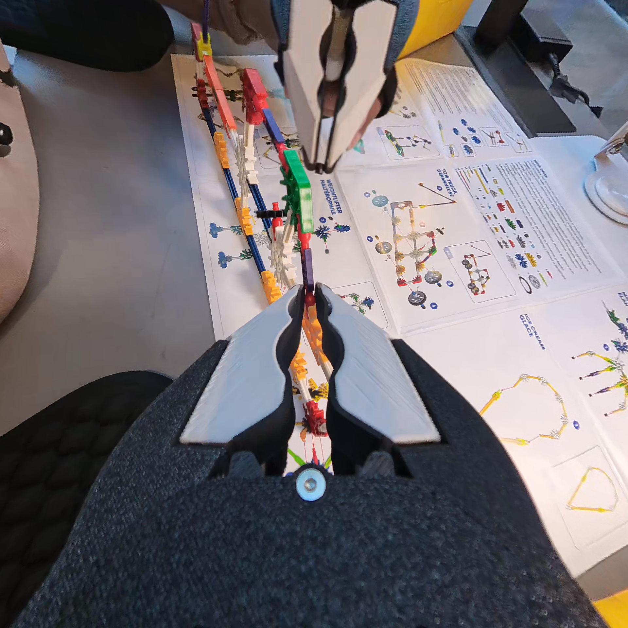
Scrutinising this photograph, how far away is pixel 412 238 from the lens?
0.27m

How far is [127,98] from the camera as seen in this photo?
26.8 centimetres

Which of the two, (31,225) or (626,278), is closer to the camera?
(31,225)

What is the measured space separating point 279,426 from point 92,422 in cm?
14.7

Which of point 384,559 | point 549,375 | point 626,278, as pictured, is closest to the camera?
point 384,559

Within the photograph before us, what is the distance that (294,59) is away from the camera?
15.6 cm

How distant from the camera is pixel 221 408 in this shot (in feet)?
0.23

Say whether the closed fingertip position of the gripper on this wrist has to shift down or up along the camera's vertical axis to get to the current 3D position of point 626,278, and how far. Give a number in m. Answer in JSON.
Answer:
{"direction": "up", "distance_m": 0.025}

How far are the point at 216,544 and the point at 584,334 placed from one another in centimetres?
35.3

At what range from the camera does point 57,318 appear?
186 mm

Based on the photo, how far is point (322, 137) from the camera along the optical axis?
0.973 ft

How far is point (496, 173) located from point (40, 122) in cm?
48.0

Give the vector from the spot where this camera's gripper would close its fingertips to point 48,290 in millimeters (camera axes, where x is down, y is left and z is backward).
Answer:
(-3, 193, -39)

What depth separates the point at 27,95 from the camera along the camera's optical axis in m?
0.25

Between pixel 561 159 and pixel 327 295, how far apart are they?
444mm

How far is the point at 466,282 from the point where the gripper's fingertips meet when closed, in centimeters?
18.1

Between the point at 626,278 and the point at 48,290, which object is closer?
the point at 48,290

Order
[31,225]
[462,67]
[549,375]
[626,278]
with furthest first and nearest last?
1. [462,67]
2. [626,278]
3. [549,375]
4. [31,225]

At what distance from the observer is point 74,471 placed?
0.14 metres

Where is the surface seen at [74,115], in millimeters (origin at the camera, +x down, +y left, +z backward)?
(-188, 226, -249)

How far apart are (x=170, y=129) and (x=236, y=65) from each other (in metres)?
0.13

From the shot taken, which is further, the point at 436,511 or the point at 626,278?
the point at 626,278

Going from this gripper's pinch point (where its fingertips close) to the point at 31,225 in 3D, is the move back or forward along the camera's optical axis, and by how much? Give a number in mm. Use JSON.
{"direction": "forward", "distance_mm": 39}

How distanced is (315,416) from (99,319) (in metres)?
0.17

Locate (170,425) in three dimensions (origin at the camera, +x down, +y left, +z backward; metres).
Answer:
(0.028, 0.036, -0.066)

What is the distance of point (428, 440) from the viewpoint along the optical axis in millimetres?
64

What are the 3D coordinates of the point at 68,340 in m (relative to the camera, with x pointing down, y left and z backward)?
(0.018, 0.170, -0.182)
